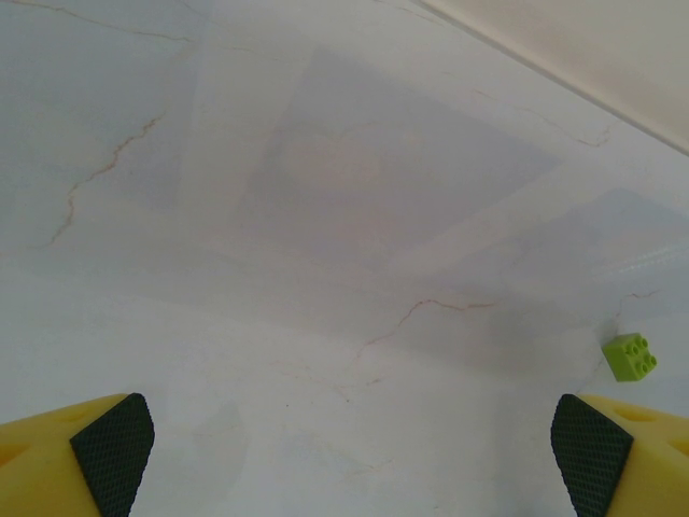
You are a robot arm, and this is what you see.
Quick one: lateral offset from the jaws to the loose green lego brick @ <630, 357> in millimeters? Reply in plain English.
Relative to the jaws, the side-to-side position of the loose green lego brick @ <630, 357> is 240 mm to the right.
How far does the TCP still need to travel forward to reach the level of the loose green lego brick @ <630, 357> in millimeters? Reply in plain English.
Counting only the direction the gripper points, the loose green lego brick @ <630, 357> is ahead of the jaw tips by 217 mm.
